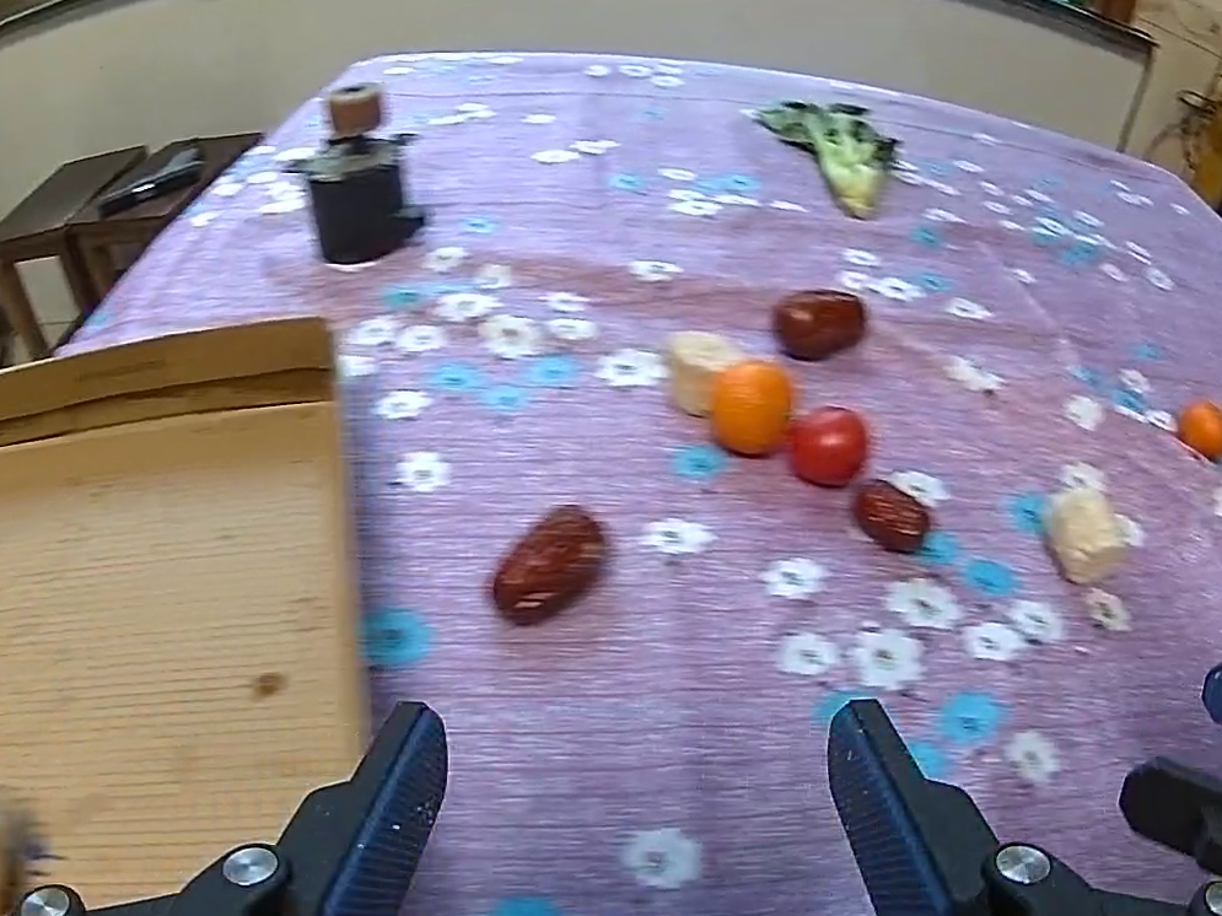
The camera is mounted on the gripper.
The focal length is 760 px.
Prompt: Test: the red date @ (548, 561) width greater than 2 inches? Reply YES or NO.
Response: NO

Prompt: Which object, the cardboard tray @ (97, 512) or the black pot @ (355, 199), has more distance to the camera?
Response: The black pot

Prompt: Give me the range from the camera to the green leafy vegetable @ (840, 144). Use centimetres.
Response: 47.9 centimetres

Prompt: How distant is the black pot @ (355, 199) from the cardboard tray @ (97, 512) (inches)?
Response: 8.2 inches

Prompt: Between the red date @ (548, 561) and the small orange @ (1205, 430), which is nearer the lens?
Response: The red date

